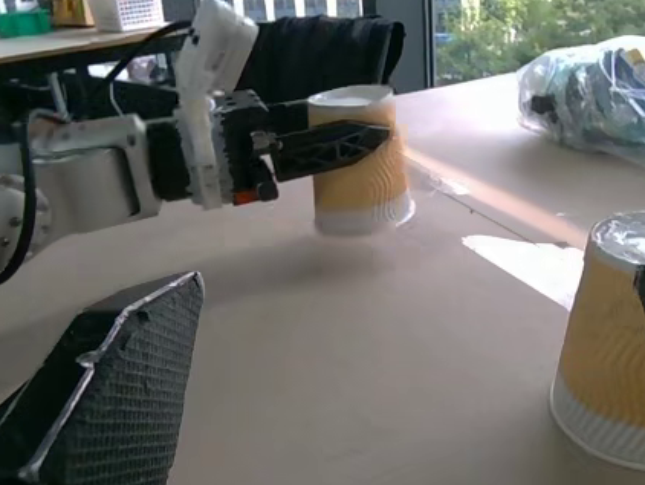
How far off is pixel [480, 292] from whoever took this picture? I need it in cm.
About 35.7 cm.
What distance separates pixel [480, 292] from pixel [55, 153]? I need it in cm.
About 24.8 cm.
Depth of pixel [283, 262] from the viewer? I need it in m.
About 0.406 m.
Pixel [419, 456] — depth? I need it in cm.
About 25.4 cm.
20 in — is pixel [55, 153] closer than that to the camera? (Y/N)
Y.
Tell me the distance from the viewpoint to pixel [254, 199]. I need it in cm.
About 37.0 cm.
